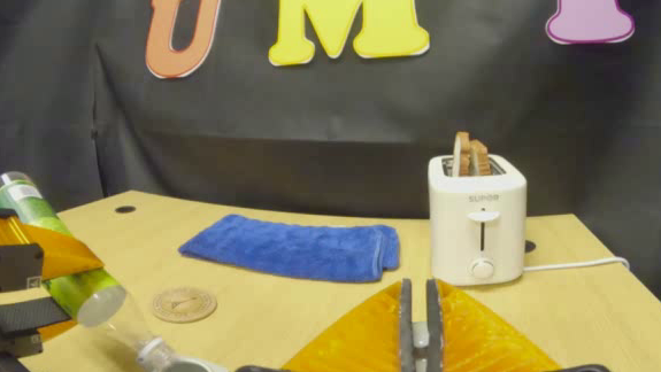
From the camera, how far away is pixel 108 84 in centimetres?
98.5

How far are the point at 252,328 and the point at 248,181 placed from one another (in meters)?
0.473

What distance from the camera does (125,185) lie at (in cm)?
106.2

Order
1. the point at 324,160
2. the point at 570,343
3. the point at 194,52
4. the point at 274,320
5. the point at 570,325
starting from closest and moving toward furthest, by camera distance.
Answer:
1. the point at 570,343
2. the point at 570,325
3. the point at 274,320
4. the point at 324,160
5. the point at 194,52

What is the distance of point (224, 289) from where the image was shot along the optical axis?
1.633 ft

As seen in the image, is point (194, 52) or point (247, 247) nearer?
point (247, 247)

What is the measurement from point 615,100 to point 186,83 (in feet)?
3.027

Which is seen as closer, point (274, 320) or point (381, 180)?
point (274, 320)

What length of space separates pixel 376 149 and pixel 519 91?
0.284 metres

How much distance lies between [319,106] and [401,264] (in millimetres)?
374

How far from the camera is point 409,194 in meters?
0.687

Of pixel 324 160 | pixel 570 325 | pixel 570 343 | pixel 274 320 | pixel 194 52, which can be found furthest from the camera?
pixel 194 52

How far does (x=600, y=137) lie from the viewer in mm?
491

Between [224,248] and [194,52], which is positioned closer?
[224,248]

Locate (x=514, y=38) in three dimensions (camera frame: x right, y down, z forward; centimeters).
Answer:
(29.4, -26.9, 50.1)

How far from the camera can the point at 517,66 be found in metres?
0.516

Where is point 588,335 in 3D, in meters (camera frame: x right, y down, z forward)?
(0.241, 0.193, 0.284)

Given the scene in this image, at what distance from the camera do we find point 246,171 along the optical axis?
82.1 centimetres

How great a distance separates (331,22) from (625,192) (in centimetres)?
66.2

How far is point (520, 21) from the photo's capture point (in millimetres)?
486

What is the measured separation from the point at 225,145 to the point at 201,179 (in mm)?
139

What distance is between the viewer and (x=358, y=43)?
2.108ft

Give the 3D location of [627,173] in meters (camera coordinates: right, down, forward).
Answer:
(0.490, 0.001, 0.478)
